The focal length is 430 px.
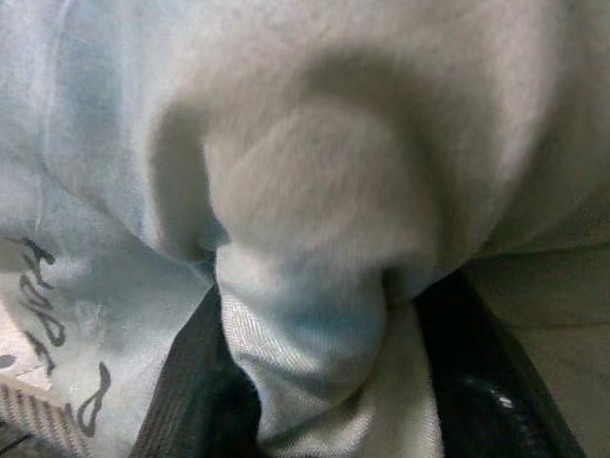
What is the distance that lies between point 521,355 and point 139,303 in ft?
0.288

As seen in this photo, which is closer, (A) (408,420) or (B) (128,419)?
(A) (408,420)

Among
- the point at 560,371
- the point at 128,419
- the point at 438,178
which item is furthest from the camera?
the point at 128,419

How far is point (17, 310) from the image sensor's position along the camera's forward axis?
0.482 feet

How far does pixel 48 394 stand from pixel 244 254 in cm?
13.0

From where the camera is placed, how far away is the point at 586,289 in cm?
8.9

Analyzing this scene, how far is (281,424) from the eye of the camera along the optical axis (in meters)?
0.061

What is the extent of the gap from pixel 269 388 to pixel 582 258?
6.7cm

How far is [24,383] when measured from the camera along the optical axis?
0.495 ft

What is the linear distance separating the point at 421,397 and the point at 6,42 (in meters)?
0.086

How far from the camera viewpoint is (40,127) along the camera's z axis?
0.239 ft

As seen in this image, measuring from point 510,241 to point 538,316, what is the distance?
33 mm

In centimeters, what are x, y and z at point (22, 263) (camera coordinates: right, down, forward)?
(-7.9, 1.0, 12.0)

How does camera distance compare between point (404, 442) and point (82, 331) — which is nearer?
point (404, 442)

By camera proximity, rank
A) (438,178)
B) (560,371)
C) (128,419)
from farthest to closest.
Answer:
(128,419) > (560,371) > (438,178)

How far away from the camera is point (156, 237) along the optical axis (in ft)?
0.225

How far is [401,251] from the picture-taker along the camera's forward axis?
5.5 cm

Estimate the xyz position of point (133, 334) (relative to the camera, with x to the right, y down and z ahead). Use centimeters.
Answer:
(-4.6, 2.8, 11.6)

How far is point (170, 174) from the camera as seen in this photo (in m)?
0.060

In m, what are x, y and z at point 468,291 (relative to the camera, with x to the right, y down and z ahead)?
(0.025, 0.010, 0.068)

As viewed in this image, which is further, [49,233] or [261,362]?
[49,233]

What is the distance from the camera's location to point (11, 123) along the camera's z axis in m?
0.077
